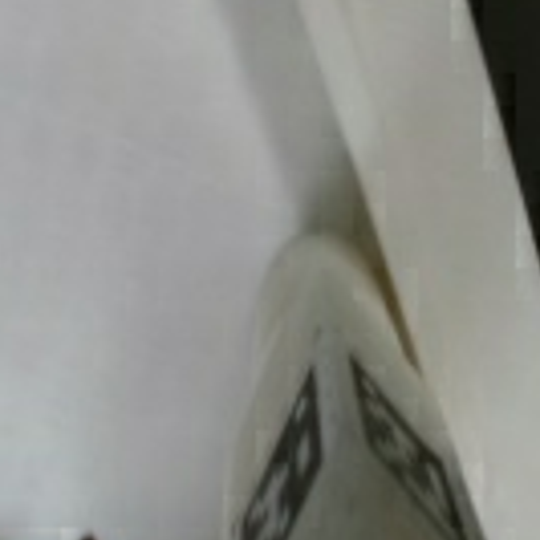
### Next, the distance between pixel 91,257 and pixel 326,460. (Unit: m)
About 0.088 metres.

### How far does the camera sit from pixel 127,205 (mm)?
About 153 millimetres.

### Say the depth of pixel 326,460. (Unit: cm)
About 8.4 centimetres.

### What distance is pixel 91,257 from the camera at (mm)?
About 155 millimetres.

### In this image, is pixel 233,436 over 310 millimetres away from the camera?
No.

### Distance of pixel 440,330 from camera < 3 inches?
No.

